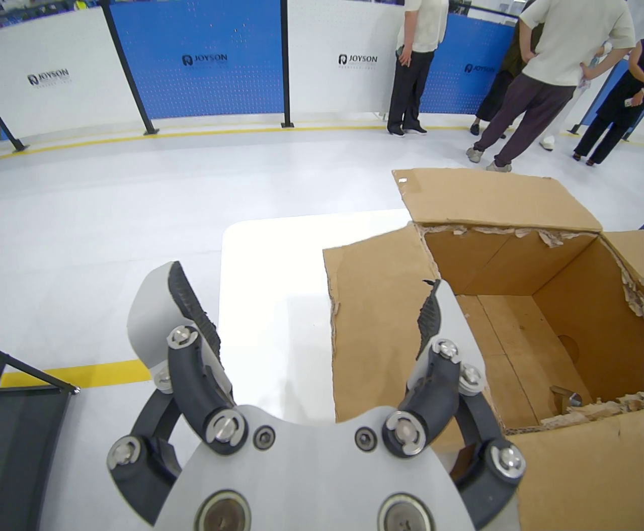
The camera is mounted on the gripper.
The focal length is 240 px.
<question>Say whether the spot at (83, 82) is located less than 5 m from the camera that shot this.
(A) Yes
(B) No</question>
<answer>(A)</answer>
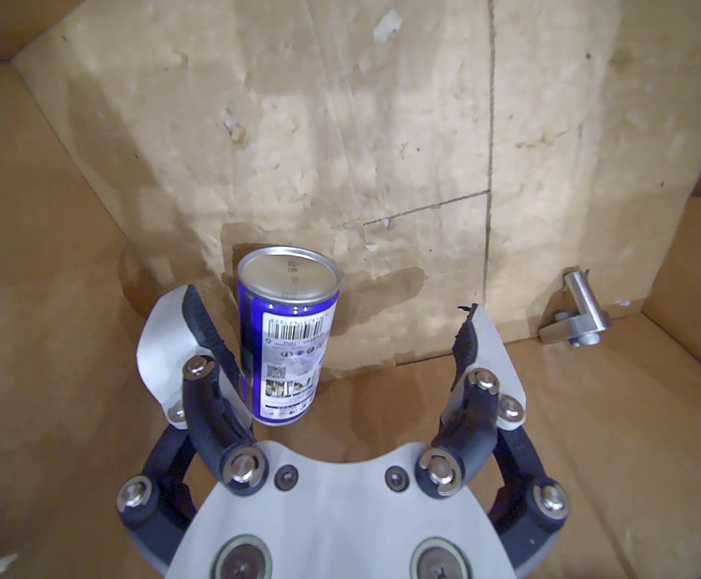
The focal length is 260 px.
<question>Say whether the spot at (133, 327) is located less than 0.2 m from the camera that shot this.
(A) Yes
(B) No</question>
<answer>(A)</answer>
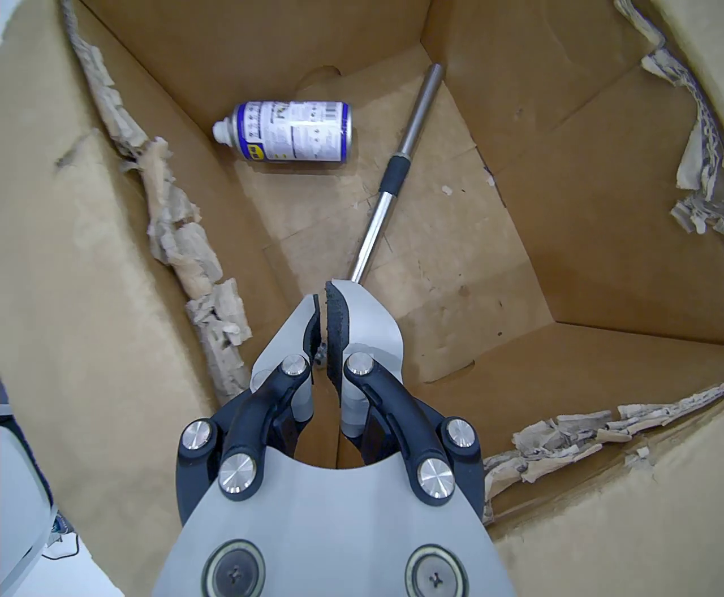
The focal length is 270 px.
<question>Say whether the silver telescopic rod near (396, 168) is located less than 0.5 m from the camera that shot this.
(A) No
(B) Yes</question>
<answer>(B)</answer>
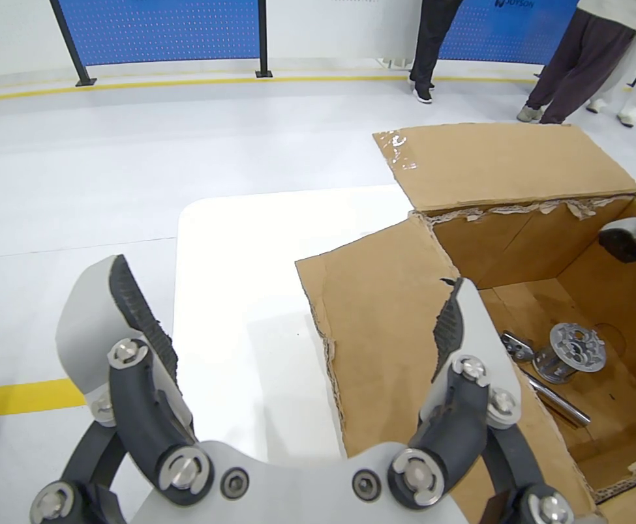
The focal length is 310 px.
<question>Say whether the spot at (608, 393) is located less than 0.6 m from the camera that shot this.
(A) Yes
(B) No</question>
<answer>(A)</answer>
